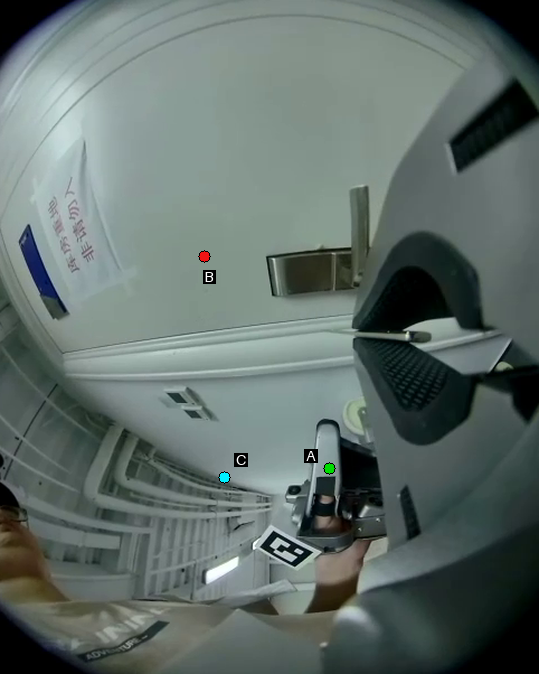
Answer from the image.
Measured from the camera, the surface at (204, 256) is 0.255 m away.
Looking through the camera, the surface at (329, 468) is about 0.140 m away.
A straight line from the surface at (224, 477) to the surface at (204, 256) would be 2.372 m long.
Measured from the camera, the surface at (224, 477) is 1.688 m away.
